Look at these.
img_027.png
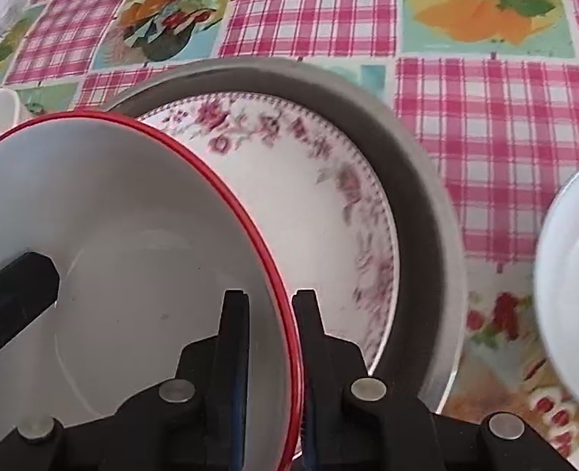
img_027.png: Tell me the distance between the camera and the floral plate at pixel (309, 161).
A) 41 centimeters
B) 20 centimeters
B
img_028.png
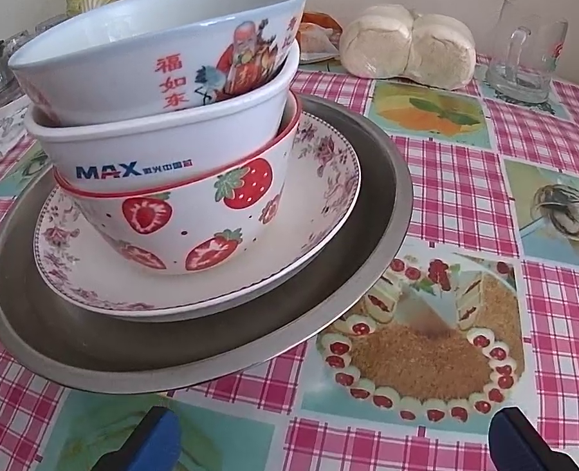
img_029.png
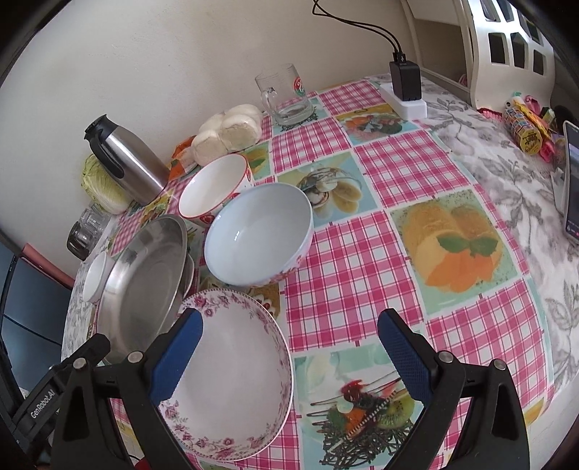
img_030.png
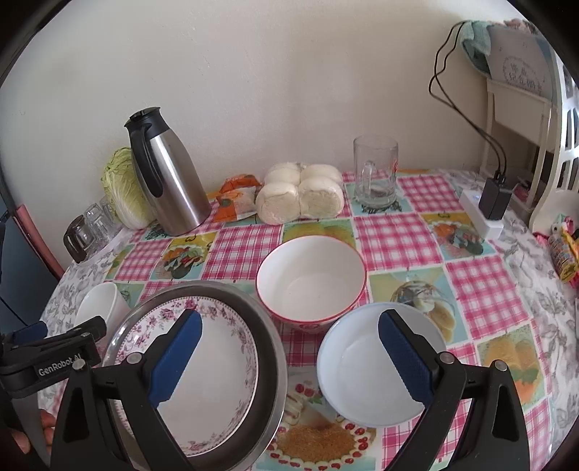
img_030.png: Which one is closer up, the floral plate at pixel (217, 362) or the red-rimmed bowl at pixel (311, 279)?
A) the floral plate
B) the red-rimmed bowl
A
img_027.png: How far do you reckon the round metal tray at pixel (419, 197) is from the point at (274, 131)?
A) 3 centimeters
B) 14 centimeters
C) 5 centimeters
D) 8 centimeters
D
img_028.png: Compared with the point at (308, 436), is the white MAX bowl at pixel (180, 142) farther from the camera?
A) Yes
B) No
B
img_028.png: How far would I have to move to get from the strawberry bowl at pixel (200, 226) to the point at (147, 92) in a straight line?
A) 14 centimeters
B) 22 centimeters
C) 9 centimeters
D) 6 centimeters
D
